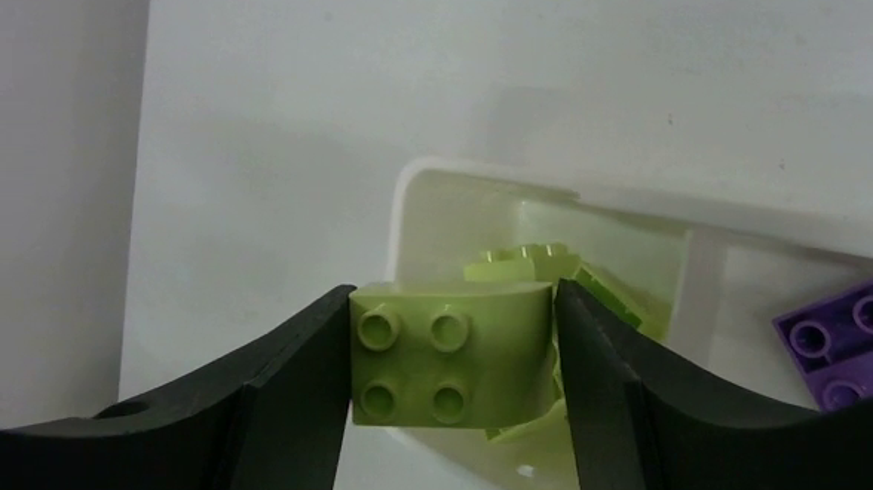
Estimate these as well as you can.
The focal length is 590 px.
Does the purple brick at (863, 342) come after or before the image centre in a left-to-right scan?
Answer: after
Where, right or left, would the white three-part tray at (734, 266) be in a top-bottom flipped copy of the picture?
Answer: right
From the camera's view, the space between the green brick at (450, 355) and the purple brick at (863, 342) lies on which side of the green brick at (450, 355), right or left?
Answer: right
